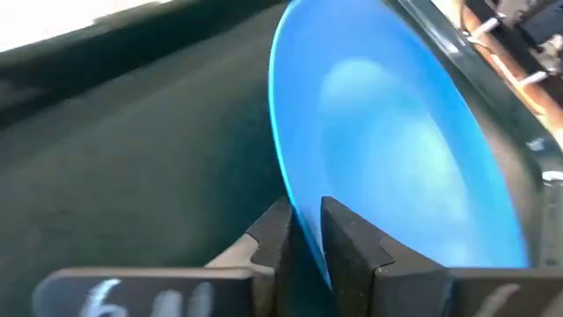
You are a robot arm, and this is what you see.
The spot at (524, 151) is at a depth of 33.5 centimetres.
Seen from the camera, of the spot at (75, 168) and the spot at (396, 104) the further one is the spot at (396, 104).
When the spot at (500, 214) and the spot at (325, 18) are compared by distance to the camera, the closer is the spot at (325, 18).
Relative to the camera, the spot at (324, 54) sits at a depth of 16.6 centimetres.
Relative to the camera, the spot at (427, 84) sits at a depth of 22.7 centimetres.
